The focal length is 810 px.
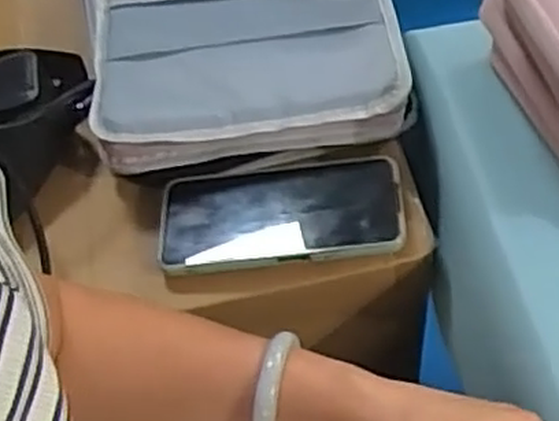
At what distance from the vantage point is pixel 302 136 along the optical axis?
1.823ft

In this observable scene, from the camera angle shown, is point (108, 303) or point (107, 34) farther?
point (107, 34)

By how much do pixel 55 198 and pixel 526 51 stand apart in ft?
1.12

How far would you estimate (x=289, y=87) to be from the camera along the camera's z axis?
56.4cm

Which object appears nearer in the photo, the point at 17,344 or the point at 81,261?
the point at 17,344

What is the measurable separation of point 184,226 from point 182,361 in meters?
0.13

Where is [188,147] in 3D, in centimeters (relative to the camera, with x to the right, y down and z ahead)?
(-6.1, -4.3, 55.8)

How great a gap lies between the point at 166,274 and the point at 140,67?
151mm

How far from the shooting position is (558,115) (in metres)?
0.50

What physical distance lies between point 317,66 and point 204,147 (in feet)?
0.32

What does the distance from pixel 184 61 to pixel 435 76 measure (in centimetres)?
18.4

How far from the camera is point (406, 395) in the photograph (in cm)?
41.8

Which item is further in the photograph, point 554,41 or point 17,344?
point 554,41

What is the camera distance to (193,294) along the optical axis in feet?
1.75

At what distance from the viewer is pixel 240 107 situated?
55.8cm

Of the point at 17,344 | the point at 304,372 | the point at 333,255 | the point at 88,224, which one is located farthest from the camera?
the point at 88,224

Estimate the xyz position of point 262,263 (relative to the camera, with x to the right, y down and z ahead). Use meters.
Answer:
(-0.010, 0.034, 0.524)

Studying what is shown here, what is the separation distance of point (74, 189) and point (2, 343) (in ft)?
1.09

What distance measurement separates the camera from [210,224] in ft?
1.79

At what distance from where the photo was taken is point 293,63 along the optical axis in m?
0.57

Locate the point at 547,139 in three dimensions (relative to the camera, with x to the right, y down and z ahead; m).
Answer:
(0.176, -0.047, 0.516)

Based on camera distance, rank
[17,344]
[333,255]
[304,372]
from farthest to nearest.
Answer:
[333,255] → [304,372] → [17,344]

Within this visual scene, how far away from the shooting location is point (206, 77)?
22.71 inches
